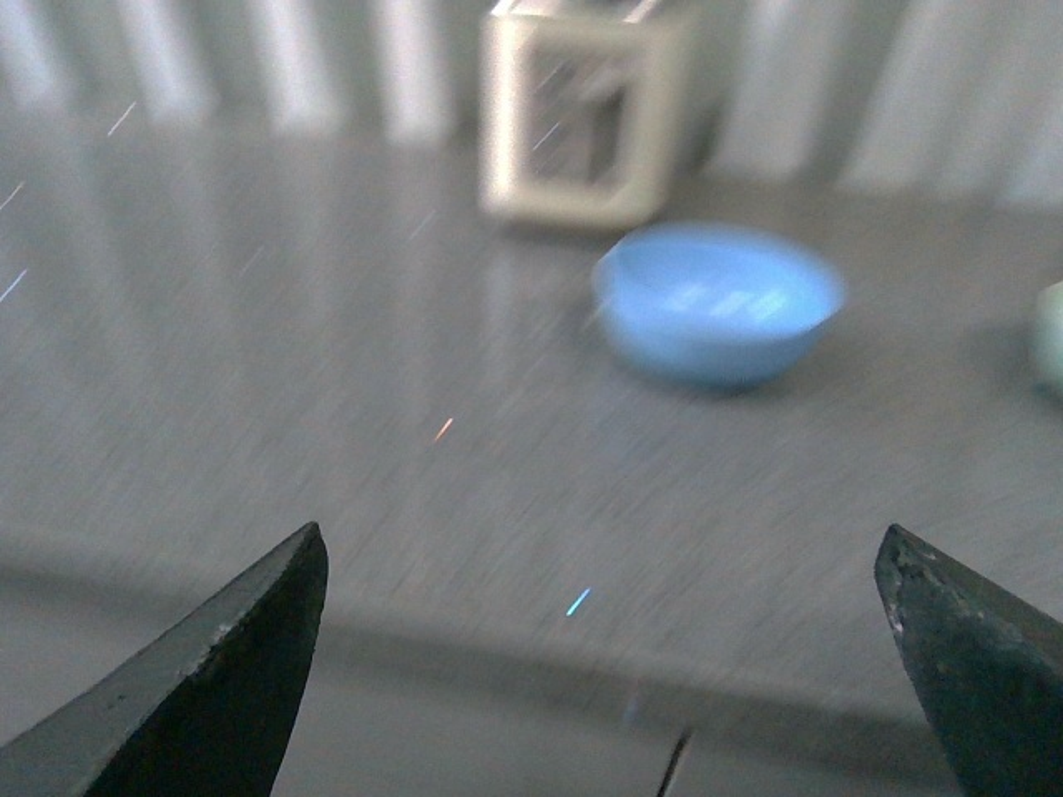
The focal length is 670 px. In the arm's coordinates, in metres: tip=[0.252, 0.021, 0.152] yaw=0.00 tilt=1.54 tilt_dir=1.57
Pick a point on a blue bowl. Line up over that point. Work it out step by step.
Blue bowl: at (710, 306)
Going straight down, the gripper lands: below the picture
Error right in the picture ≈ 0.117 m
Error up in the picture ≈ 0.335 m
Picture right, in the arm's axes = (cos(yaw), sin(yaw)) = (cos(0.00), sin(0.00)) = (1.000, 0.000)
Picture up, in the arm's axes = (-sin(yaw), cos(yaw)) = (0.000, 1.000)
Move = error right * picture right + error up * picture up = 0.117 * (1.000, 0.000) + 0.335 * (0.000, 1.000) = (0.117, 0.335) m
Target = tip + move = (0.252, 0.021) + (0.117, 0.335) = (0.369, 0.356) m
Distance to move = sqrt(0.117^2 + 0.335^2) = 0.355 m
Lined up before moving (within 0.02 m)? 0.355 >= 0.02, so no
